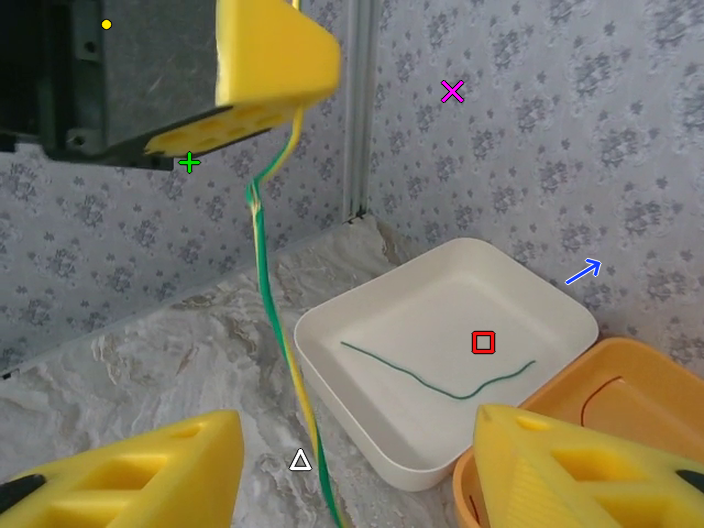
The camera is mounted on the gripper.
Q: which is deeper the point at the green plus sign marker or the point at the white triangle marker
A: I'd go with the point at the green plus sign marker.
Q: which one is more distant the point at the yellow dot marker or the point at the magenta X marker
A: Looks like the point at the magenta X marker.
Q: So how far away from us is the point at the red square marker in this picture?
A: I'd say 25.0 inches.
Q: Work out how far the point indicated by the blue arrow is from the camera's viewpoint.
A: The camera is 22.2 inches from the point indicated by the blue arrow.
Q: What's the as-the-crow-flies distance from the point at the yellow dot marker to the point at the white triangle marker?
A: That's roughly 19.1 inches.
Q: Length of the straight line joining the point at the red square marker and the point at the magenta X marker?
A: I get 14.7 inches.
